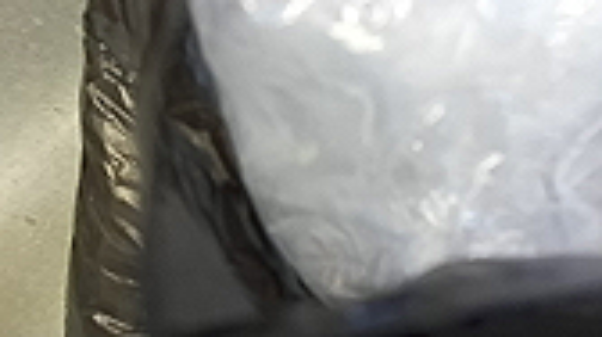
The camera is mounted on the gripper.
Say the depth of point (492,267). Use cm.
13.8 cm
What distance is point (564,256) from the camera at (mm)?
141 mm
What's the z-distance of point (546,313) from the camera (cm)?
9.7 cm
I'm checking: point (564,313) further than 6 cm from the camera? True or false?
true
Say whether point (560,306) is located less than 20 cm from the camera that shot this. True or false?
true
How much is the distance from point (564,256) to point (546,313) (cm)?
6.0 cm
